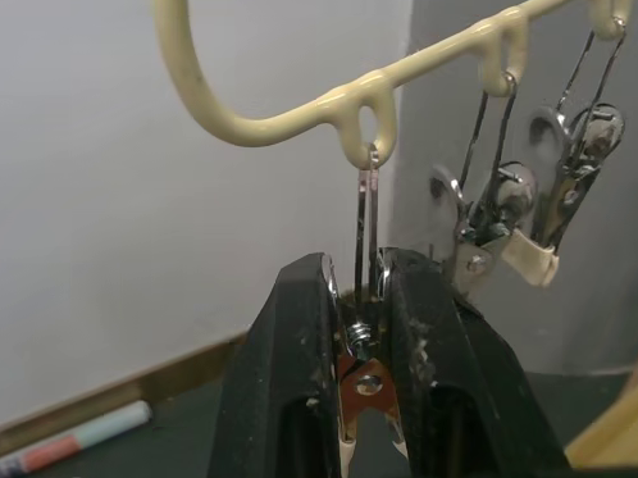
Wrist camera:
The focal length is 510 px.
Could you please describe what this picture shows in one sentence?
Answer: A dark two-fingered gripper is positioned around a metal clip hanging from a cream-coloured hanger bar, with more clips hanging to the right and a pale wall behind.
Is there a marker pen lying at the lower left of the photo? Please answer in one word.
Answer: Yes
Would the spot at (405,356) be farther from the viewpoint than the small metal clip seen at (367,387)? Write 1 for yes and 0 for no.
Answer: 0
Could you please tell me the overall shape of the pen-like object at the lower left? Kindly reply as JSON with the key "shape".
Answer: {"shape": "cylindrical"}
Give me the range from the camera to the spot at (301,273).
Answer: In camera coordinates, the spot at (301,273) has a depth of 9 centimetres.
